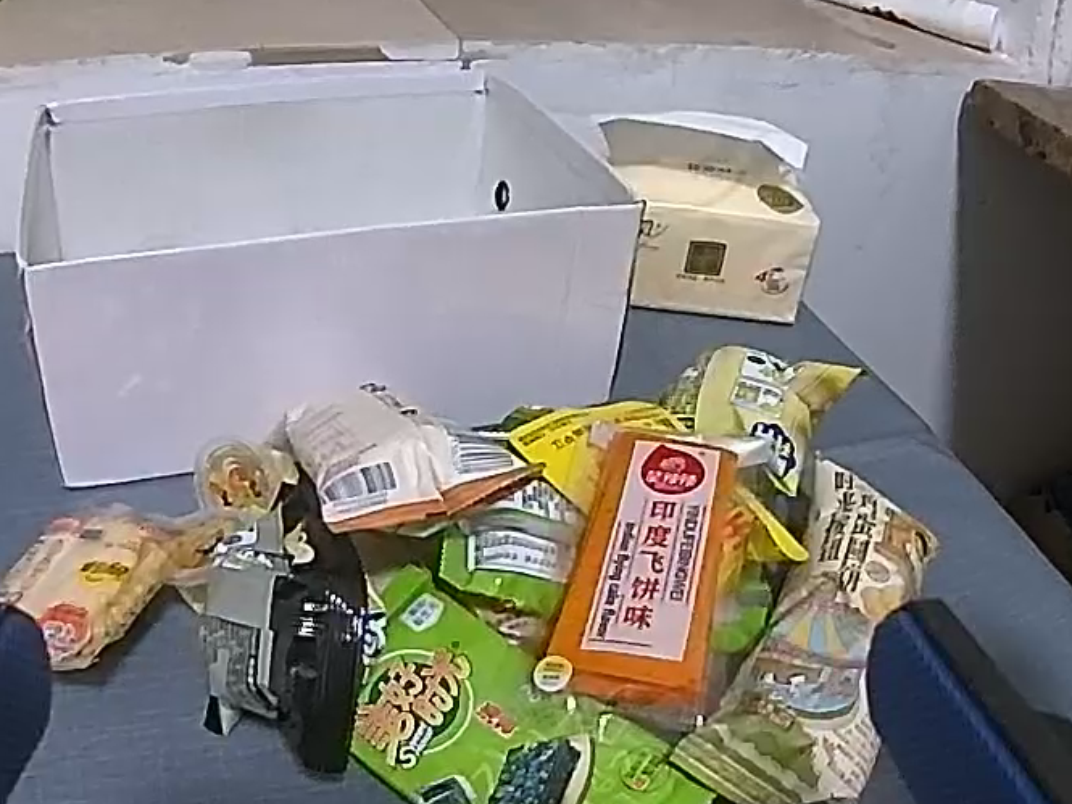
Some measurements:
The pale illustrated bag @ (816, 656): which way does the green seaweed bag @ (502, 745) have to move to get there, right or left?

right

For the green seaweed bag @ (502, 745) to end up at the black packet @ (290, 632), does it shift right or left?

left

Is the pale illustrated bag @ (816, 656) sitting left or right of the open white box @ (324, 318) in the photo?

right

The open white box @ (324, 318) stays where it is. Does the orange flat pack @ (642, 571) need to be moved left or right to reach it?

left

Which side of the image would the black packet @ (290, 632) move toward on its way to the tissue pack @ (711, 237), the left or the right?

right

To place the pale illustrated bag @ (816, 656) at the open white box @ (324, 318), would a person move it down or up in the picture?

up

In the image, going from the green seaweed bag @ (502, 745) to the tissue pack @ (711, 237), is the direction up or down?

up

